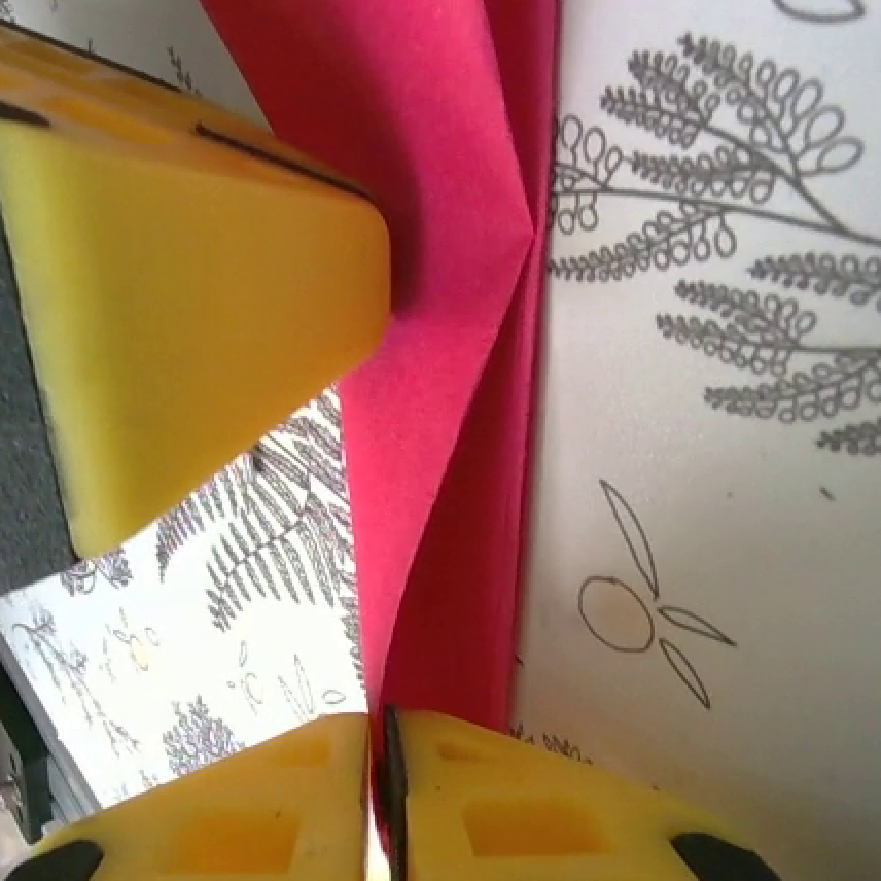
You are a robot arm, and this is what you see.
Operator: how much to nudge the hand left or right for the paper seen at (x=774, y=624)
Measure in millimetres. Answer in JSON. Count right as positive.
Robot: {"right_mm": 33}
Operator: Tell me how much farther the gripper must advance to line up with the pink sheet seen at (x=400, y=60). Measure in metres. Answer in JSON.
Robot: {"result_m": 0.016}
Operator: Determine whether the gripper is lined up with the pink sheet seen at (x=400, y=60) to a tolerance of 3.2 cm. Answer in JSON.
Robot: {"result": false}
